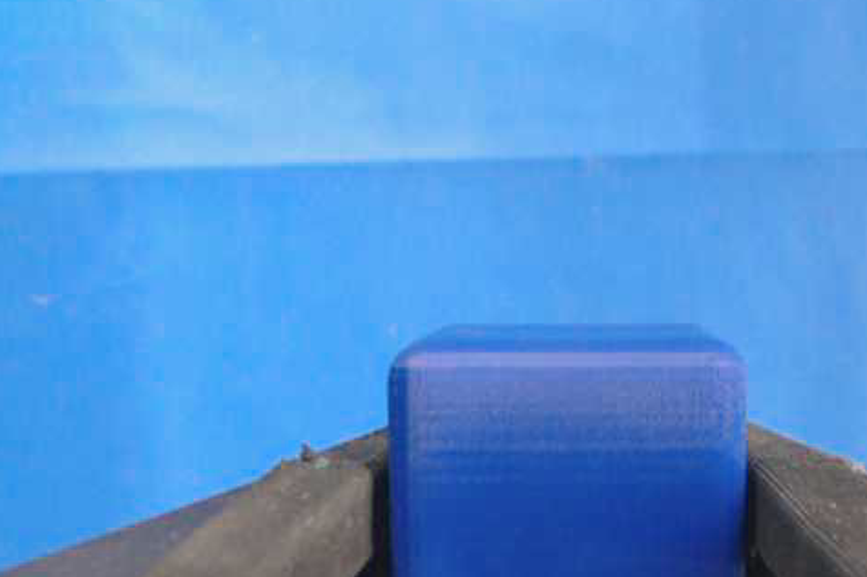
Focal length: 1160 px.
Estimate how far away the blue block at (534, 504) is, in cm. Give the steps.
Actual span ≈ 4.2 cm
Edges: (389, 504), (745, 504)
Span in the image = 745 − 389 = 356 px
Distance from the camera = focal length × actual span / span in the image = 1160 × 4.2 / 356 = 13.7 cm
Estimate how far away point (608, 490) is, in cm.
13.5
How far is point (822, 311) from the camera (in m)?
0.341
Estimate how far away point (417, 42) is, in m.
0.342
